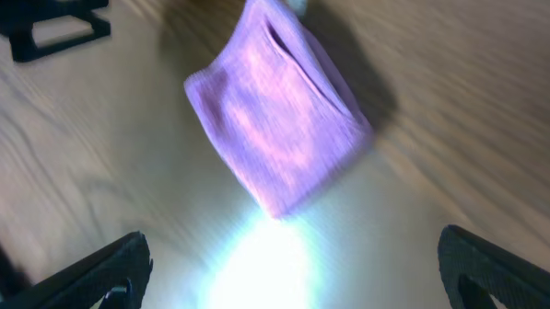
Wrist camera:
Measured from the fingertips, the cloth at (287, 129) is 141 mm away.
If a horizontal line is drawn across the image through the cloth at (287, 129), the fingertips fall below it.
